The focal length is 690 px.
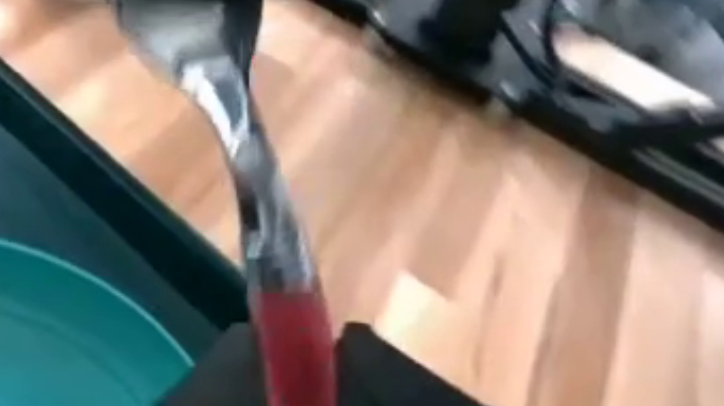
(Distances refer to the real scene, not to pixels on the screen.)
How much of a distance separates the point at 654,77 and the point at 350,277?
0.395 metres

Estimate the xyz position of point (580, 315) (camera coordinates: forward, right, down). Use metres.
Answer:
(0.437, 0.129, 0.069)

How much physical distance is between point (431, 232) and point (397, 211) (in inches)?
0.97

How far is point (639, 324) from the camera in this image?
452mm

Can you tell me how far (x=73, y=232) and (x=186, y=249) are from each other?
6.0cm

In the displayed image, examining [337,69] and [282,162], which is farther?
[337,69]

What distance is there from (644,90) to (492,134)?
178 mm

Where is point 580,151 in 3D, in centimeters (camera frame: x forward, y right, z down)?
(55.1, 16.0, -3.7)

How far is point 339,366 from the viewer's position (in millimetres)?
95

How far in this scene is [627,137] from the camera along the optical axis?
0.535 m

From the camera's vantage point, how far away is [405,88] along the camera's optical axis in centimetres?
52.8

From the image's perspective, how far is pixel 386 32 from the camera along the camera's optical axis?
53.7 cm

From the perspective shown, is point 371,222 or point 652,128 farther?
point 652,128

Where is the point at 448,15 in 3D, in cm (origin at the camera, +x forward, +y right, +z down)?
(53.7, 6.1, -13.9)

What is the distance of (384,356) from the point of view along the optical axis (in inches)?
3.59

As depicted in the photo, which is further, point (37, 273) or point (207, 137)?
point (207, 137)

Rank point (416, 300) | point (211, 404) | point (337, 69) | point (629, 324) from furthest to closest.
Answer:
1. point (337, 69)
2. point (629, 324)
3. point (416, 300)
4. point (211, 404)

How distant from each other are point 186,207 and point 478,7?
0.271 metres

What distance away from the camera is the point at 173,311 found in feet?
1.083

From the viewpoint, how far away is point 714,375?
0.447 m

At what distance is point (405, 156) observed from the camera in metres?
0.476

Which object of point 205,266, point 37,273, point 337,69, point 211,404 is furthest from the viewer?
point 337,69

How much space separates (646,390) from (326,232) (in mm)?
204
